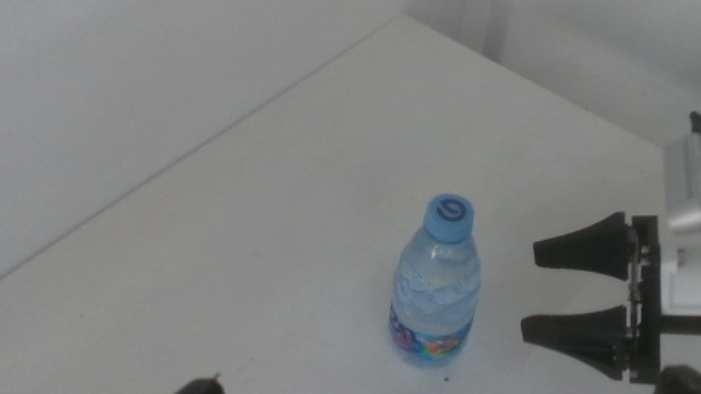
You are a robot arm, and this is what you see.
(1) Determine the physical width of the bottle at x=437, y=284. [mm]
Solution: 60 mm.
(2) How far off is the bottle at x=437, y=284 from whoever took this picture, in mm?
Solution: 478 mm.
